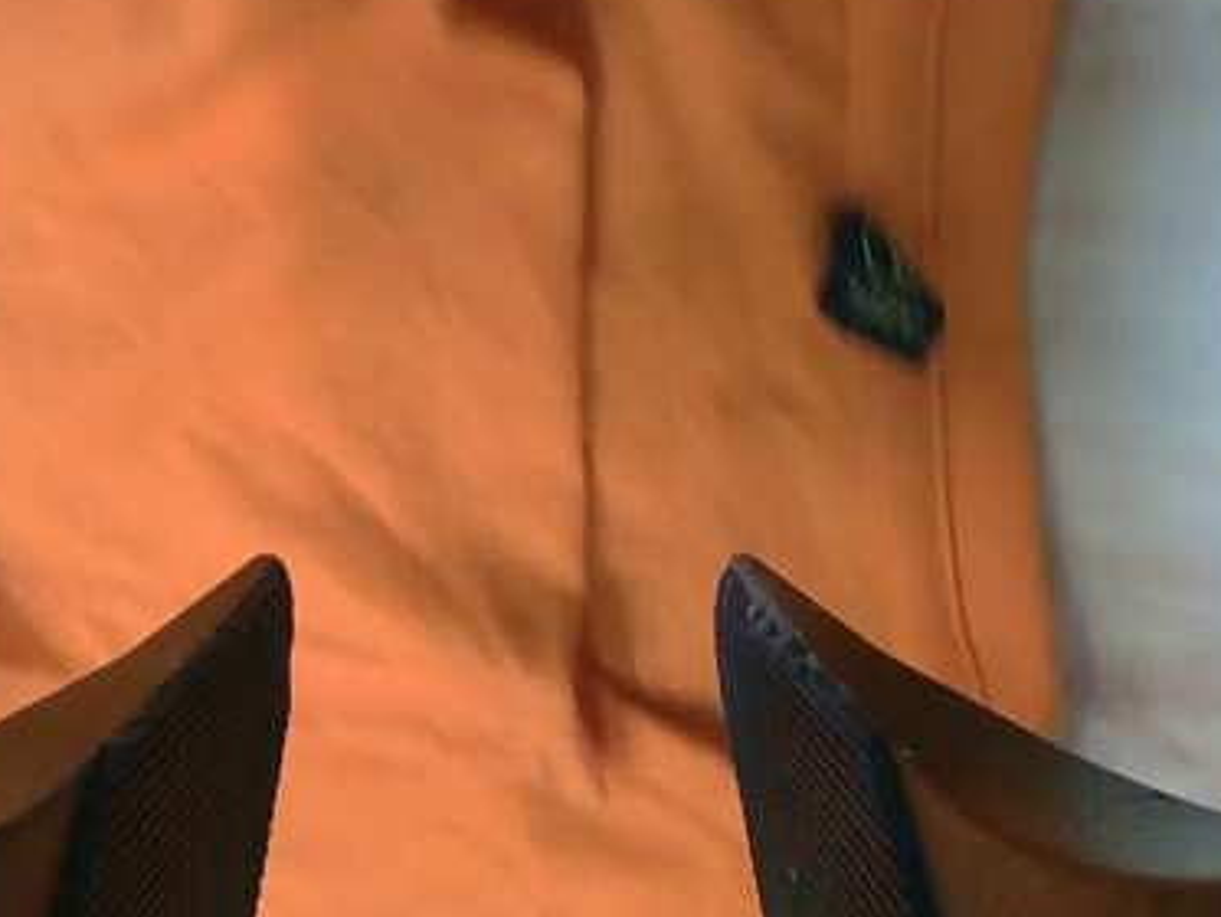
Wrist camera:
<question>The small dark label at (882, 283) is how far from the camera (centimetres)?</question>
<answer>15.8 cm</answer>
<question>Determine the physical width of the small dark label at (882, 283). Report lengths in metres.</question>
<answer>0.012 m</answer>
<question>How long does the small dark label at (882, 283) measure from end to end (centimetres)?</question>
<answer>2.0 cm</answer>
